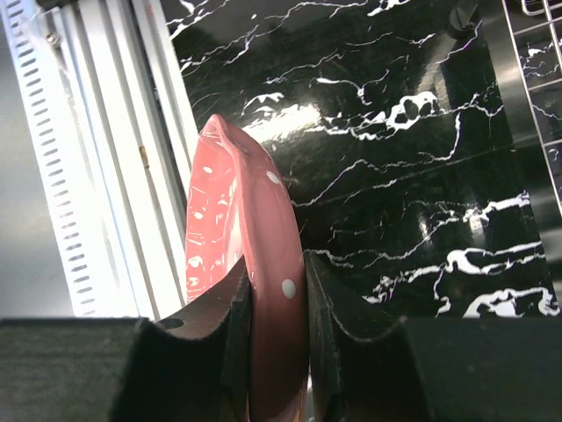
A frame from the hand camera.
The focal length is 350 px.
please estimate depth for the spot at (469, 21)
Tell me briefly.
Seen from the camera, the spot at (469, 21) lies at a depth of 10.8 inches.
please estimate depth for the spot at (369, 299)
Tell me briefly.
Seen from the camera, the spot at (369, 299) lies at a depth of 11.2 inches.
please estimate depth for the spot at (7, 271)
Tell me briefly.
Seen from the camera, the spot at (7, 271) lies at a depth of 13.9 inches.
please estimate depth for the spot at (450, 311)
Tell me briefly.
Seen from the camera, the spot at (450, 311) lies at a depth of 10.7 inches.
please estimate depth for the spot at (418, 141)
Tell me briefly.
Seen from the camera, the spot at (418, 141) lies at a depth of 11.0 inches.
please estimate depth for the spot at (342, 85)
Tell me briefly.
Seen from the camera, the spot at (342, 85) lies at a depth of 11.5 inches.
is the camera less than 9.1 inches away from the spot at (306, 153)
No
